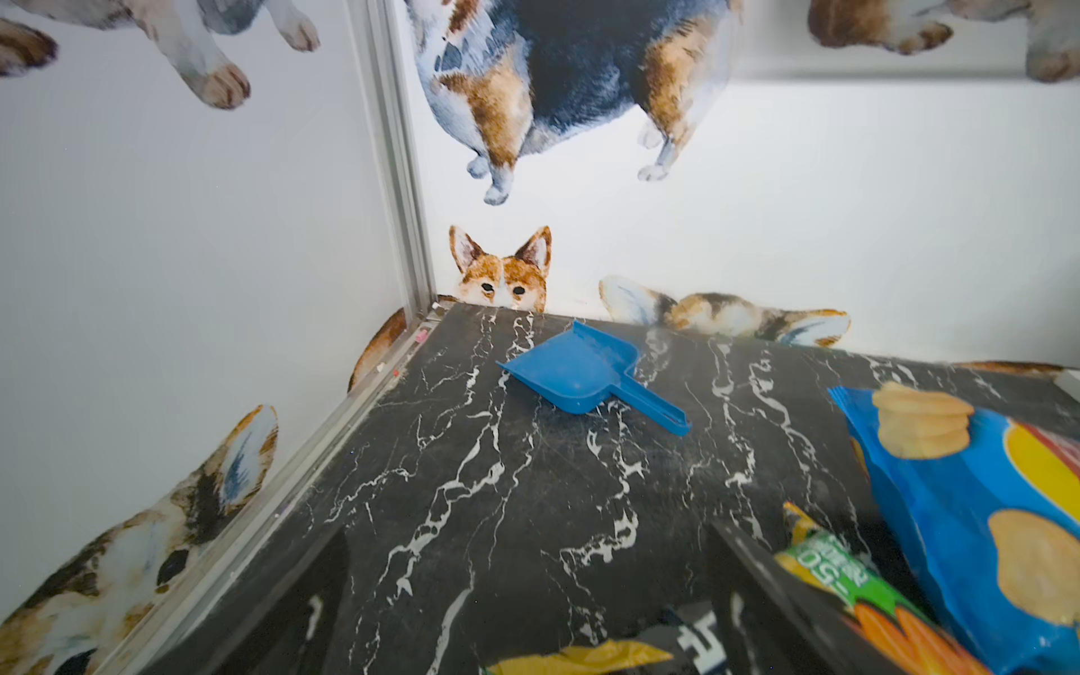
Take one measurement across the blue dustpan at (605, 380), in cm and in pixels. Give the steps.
Real size ~ 17.4 cm
Edges: (531, 349), (685, 414)
Size in the image = sqrt((685 - 531)**2 + (414 - 349)**2) = 167 px
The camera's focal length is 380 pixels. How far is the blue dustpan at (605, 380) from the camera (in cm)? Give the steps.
Distance from the camera = focal length * real size / size in the image = 380 * 17.4 / 167 = 39.6 cm
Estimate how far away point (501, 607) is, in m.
0.227
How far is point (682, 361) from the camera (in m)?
0.417
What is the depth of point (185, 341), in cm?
25.3
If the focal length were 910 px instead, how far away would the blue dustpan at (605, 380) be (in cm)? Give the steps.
Distance from the camera = focal length * real size / size in the image = 910 * 17.4 / 167 = 94.8 cm
